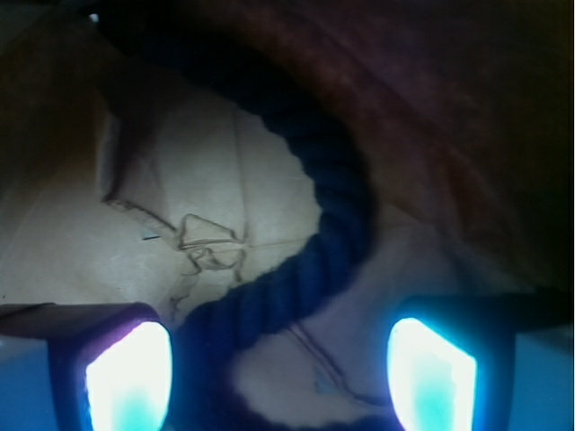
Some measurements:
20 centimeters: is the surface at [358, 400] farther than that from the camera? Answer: no
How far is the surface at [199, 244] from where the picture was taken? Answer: about 10.4 centimeters
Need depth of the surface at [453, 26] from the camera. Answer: about 9.4 centimeters
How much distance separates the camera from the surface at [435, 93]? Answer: about 9.5 centimeters
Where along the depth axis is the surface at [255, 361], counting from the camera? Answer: about 9.8 centimeters
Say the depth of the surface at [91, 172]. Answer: about 11.0 centimeters
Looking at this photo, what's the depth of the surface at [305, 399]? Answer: about 9.5 centimeters
